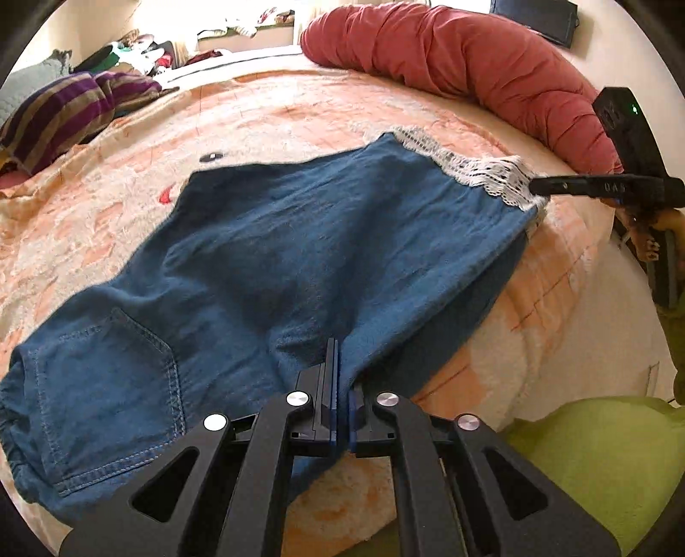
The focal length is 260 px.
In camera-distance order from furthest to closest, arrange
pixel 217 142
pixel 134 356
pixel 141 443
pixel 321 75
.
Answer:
1. pixel 321 75
2. pixel 217 142
3. pixel 134 356
4. pixel 141 443

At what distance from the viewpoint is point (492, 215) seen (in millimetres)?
188

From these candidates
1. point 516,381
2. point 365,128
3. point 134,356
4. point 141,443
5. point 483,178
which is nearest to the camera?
point 141,443

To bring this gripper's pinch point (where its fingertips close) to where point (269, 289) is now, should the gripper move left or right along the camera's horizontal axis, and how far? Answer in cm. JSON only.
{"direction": "left", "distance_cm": 3.9}

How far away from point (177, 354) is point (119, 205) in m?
0.244

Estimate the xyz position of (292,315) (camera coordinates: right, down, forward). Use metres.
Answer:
(-0.025, 0.017, 0.135)

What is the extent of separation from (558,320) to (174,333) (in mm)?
280

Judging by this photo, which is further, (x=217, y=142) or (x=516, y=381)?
(x=217, y=142)

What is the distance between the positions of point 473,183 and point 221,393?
10.39 inches

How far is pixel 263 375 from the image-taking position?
119mm

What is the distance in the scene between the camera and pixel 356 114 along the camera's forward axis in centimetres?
37.7

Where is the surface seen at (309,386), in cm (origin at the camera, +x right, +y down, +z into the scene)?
(-1.1, 3.7, 8.9)

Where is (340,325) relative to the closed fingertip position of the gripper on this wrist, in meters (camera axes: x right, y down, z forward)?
(0.001, -0.012, 0.005)

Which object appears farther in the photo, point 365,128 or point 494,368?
point 365,128

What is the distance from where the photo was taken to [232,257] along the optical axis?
0.149 metres

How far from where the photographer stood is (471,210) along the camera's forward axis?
19.7 centimetres

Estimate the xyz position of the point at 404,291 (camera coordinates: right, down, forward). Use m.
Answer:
(0.037, 0.005, 0.147)

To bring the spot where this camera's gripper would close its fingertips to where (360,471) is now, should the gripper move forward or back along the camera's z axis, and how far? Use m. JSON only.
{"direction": "back", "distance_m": 0.025}

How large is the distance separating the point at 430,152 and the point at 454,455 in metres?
0.282

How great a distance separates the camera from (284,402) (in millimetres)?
76

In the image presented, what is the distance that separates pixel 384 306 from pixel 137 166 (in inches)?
15.57

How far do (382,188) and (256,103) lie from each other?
15.62 inches

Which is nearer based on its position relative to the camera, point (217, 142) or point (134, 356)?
point (134, 356)

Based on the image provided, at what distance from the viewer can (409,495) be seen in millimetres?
42

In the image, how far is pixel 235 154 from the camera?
280mm

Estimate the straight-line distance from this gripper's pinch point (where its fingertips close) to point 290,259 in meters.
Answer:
0.060

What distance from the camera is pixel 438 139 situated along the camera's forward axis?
331 mm
